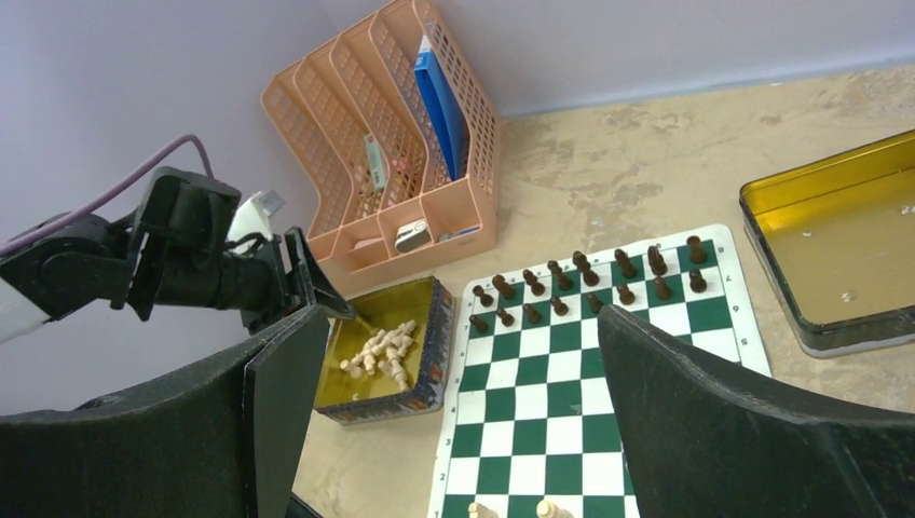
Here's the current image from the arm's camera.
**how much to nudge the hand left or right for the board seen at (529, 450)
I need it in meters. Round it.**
right 0.06

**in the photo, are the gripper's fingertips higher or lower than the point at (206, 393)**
higher

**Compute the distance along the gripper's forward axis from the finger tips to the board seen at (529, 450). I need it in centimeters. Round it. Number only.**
7

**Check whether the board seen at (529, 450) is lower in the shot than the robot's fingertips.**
yes

